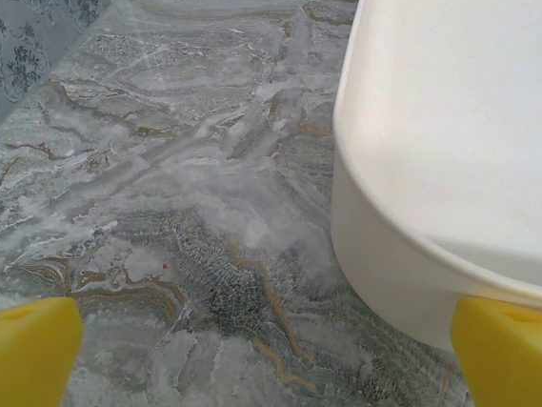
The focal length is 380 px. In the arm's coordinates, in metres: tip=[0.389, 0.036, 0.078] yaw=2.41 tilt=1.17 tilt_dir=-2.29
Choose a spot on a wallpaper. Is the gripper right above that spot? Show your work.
Wallpaper: at (22, 4)
Where the gripper would land: (270, 380)
Error right in the image ≈ -0.210 m
Error up in the image ≈ 0.290 m
Image right, in the arm's axes = (cos(yaw), sin(yaw)) = (cos(2.41), sin(2.41)) = (-0.744, 0.668)
Image up, in the arm's axes = (-sin(yaw), cos(yaw)) = (-0.668, -0.744)
Move = error right * image right + error up * image up = -0.210 * (-0.744, 0.668) + 0.290 * (-0.668, -0.744) = (-0.037, -0.356) m
Goal = tip + move = (0.389, 0.036) + (-0.037, -0.356) = (0.352, -0.320) m
Distance to move = sqrt((-0.037)^2 + (-0.356)^2) = 0.358 m
Lined up (within 0.02 m)? 0.358 >= 0.02, so no
